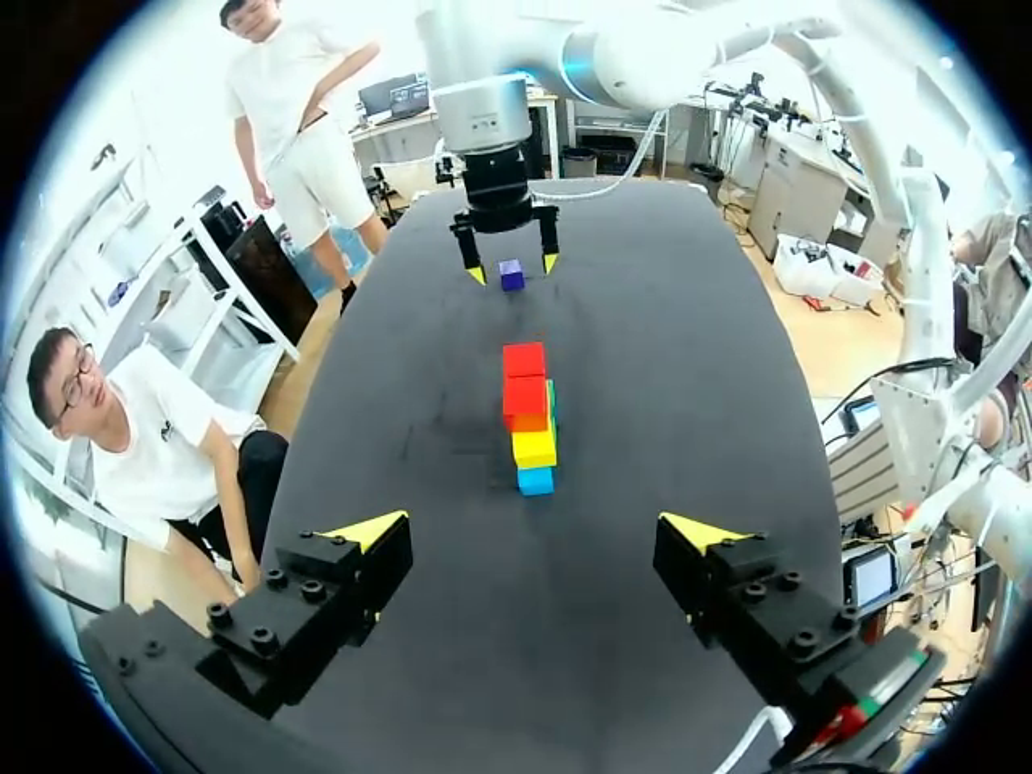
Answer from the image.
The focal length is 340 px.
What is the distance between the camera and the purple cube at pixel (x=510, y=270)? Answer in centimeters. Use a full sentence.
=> Seen from the camera, the purple cube at pixel (x=510, y=270) lies at a depth of 44.9 cm.
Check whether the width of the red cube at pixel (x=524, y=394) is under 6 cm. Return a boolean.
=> True
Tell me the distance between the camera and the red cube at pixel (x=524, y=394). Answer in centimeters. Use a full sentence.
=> From the look of it, the red cube at pixel (x=524, y=394) is 23.9 cm from the camera.
